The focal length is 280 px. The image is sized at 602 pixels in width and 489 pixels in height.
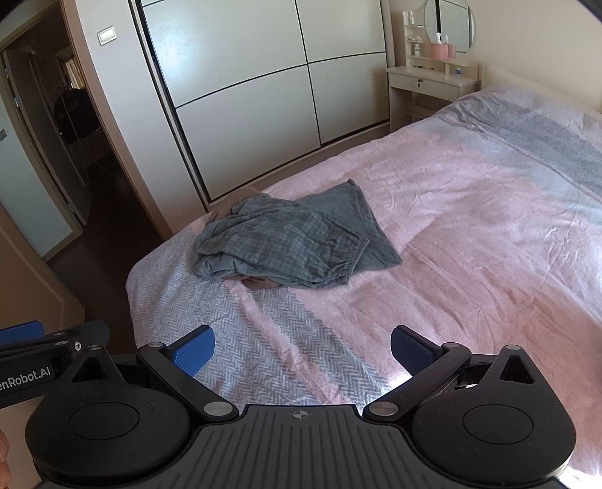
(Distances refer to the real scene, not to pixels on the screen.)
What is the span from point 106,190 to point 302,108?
2364mm

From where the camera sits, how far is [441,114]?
42.19 inches

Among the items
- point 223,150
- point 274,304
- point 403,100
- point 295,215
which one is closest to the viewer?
point 274,304

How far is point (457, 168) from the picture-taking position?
745 mm

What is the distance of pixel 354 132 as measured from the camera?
73.91 inches

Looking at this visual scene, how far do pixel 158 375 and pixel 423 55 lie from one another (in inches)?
87.21

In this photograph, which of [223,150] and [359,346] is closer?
[359,346]

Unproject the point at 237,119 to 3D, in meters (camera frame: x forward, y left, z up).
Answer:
(1.388, 0.342, 0.799)

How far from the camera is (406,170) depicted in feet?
2.49

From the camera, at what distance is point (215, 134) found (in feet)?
4.50

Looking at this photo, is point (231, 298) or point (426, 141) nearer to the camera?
point (231, 298)

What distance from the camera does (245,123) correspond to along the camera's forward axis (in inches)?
56.05

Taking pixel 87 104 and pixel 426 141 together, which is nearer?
pixel 426 141

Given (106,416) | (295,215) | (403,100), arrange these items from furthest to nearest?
(403,100), (295,215), (106,416)

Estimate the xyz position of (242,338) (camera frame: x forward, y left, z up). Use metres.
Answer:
(0.491, 0.104, -0.134)

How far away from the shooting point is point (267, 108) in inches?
56.69

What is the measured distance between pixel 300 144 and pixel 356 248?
1332 millimetres

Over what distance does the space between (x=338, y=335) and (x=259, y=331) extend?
14.2cm

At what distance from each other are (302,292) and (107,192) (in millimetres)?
2972

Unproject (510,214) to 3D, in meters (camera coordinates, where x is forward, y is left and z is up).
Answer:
(0.591, -0.564, 0.134)

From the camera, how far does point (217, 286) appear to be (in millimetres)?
581

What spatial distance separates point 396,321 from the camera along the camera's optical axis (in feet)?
1.52

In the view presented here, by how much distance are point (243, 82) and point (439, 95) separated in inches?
45.73
